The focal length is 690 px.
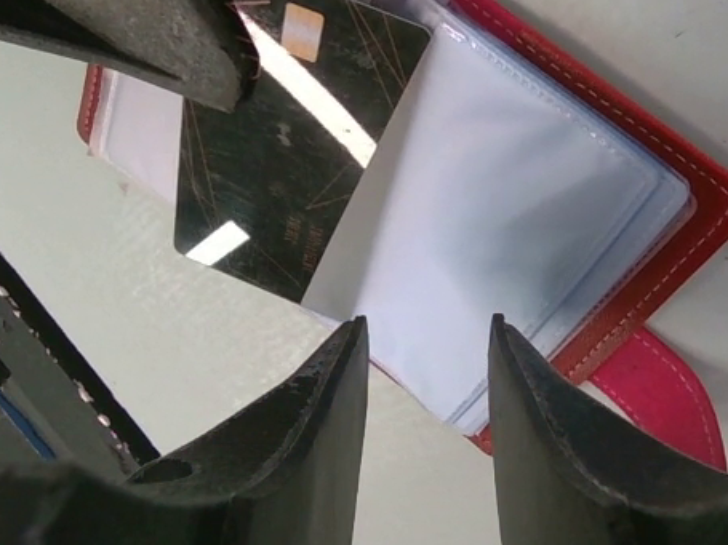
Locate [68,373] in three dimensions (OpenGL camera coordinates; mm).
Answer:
(-121, -41, -298)

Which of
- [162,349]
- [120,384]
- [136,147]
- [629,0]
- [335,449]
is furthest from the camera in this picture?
[120,384]

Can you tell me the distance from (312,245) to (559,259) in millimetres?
63

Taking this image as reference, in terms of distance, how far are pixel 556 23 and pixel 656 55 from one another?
2.1cm

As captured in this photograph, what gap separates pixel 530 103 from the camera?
13.3 cm

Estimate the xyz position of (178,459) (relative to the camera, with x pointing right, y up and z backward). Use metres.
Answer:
(-0.021, -0.021, -0.080)

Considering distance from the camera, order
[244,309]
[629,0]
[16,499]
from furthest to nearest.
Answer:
[244,309] > [629,0] > [16,499]

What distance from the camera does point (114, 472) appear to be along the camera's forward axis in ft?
1.042

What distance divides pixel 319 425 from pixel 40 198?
0.655 ft

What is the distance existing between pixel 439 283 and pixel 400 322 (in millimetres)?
18

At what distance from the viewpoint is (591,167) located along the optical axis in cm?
13.2

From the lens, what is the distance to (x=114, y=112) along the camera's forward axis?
0.646ft

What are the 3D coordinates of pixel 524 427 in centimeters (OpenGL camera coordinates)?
(2.2, -2.1, -9.2)

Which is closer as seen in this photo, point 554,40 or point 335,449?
point 335,449

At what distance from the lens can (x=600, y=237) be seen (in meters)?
0.136

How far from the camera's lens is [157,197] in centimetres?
22.0

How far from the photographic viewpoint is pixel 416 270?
0.165 metres

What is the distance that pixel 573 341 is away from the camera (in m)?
0.155

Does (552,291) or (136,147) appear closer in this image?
(552,291)

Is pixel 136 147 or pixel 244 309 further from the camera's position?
pixel 244 309

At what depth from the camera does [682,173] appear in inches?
5.15

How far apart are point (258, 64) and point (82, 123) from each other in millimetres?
86
